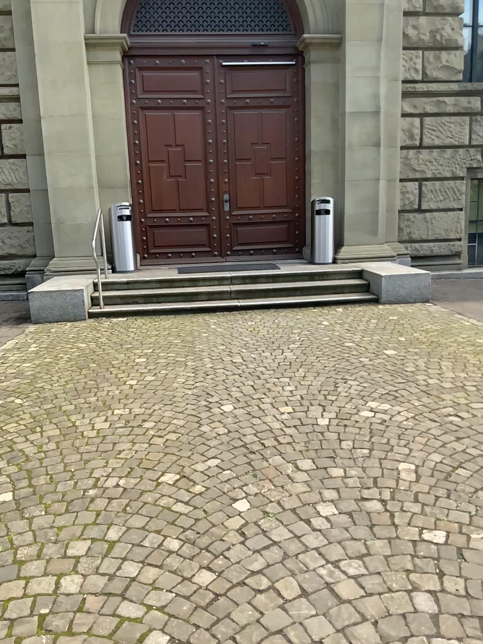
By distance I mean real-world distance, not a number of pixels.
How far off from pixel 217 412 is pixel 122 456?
0.83m

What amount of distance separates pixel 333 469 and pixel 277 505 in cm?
48

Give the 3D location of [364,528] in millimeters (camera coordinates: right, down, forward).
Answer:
(554, 930, 2484)

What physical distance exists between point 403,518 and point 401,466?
504mm

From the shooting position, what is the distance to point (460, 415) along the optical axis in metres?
3.74

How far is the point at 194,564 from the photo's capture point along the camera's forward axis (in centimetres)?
227

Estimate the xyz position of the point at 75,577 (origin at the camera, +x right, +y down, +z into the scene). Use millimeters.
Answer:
(-659, 1018, 2205)

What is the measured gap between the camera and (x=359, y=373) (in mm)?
4596

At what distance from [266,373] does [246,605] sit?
2704mm

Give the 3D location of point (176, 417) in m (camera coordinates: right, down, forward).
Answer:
(-0.44, 0.66, 3.77)

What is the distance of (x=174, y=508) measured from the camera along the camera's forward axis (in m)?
2.67

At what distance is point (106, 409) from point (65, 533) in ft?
4.88

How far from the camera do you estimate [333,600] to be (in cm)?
205

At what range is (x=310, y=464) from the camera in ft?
10.1

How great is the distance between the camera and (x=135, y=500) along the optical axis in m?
2.75

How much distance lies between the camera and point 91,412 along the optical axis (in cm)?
390

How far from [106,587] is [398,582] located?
112 centimetres

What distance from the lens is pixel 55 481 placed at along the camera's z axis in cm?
294
